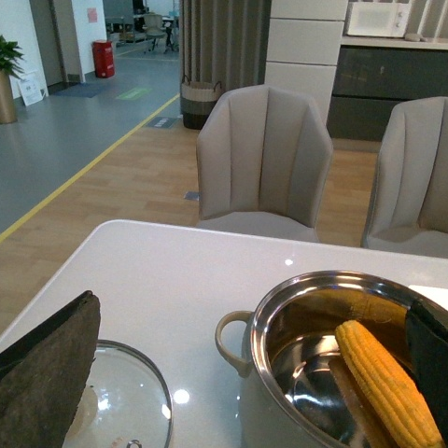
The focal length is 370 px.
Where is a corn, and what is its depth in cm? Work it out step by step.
Location: (388, 387)
Endpoints: (368, 401), (407, 375)
Span in the image = √((407 - 368)² + (401 - 375)²) = 47 px
Actual span ≈ 4.8 cm
Distance from the camera = focal length · actual span / span in the image = 370 · 4.8 / 47 = 37.8 cm
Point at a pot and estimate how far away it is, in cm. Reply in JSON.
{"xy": [314, 406], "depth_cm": 42.3}
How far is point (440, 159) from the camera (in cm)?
124.8
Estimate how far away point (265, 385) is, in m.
0.321
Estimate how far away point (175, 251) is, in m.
0.757
